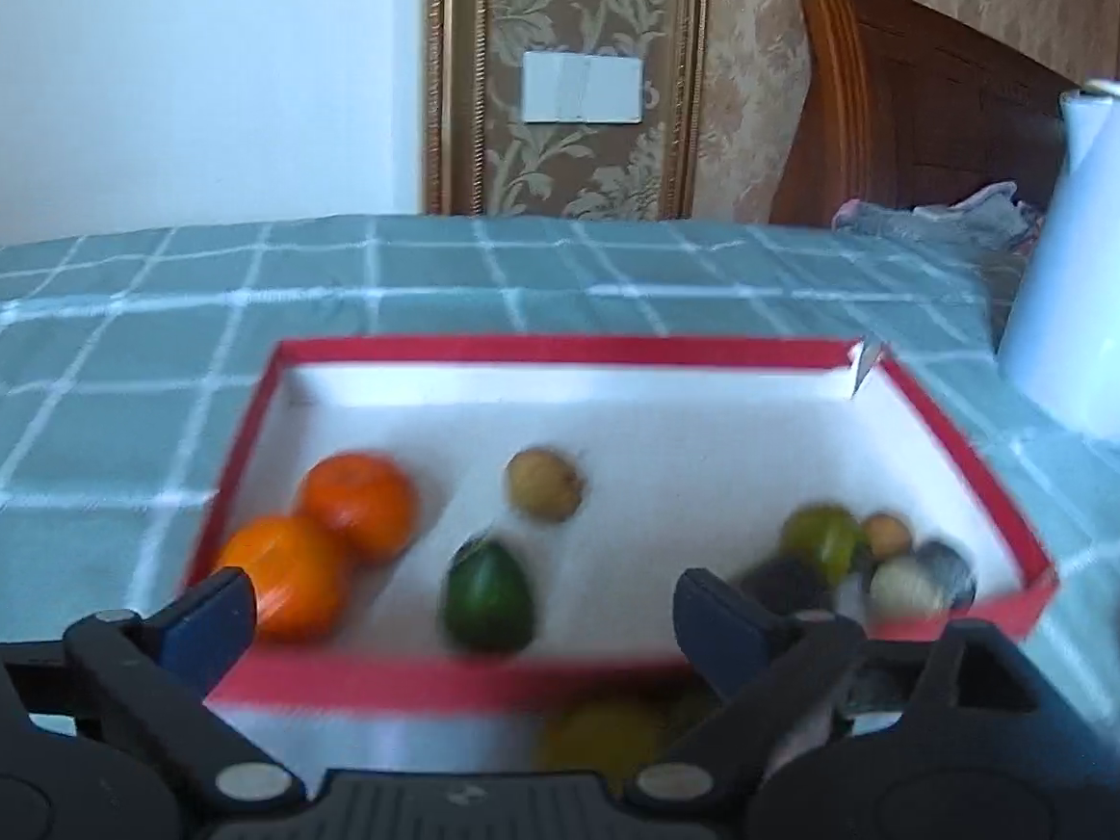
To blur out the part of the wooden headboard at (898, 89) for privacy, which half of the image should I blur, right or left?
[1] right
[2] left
1
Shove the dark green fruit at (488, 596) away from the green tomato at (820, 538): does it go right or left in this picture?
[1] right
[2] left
2
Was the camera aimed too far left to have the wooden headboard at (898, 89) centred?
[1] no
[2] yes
2
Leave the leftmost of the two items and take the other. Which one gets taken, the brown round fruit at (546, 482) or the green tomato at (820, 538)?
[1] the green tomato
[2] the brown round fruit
1
